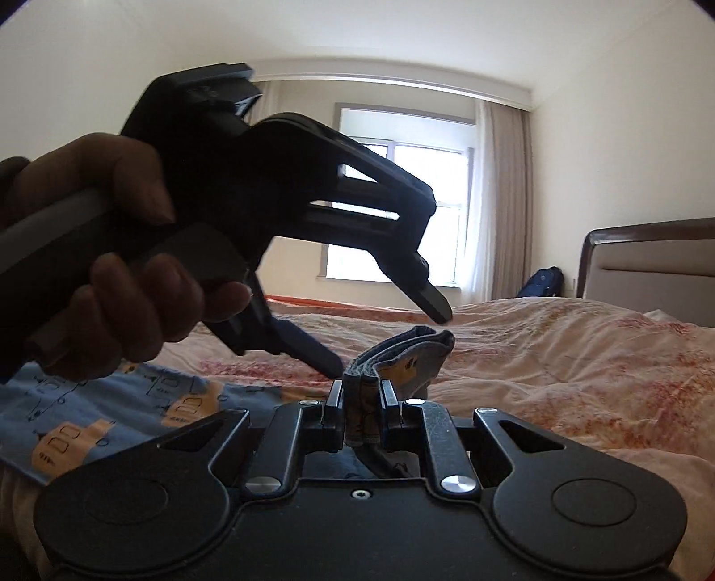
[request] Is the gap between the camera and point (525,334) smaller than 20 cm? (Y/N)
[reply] N
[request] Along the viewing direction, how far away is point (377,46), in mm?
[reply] The depth is 2169 mm.
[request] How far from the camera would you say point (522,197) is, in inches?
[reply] 106.2 in or so.
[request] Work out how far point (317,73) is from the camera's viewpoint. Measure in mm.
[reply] Approximately 2419 mm.
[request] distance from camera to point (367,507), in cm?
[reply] 5.1 cm, roughly.
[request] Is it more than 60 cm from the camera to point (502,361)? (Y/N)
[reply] N
